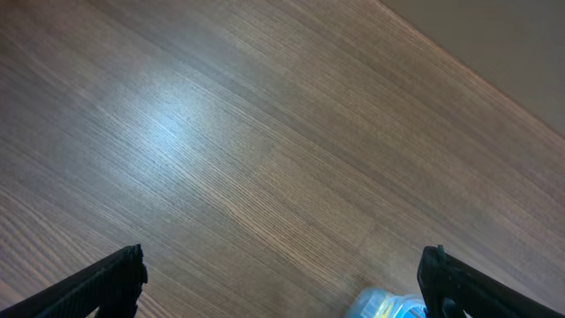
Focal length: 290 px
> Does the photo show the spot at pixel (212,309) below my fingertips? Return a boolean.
true
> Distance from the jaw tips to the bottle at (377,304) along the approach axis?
6.2 in
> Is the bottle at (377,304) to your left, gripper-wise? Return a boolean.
false
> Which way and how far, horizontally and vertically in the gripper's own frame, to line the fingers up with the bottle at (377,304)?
right 4.4 in, down 9.1 in
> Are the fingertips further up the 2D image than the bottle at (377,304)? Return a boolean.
true
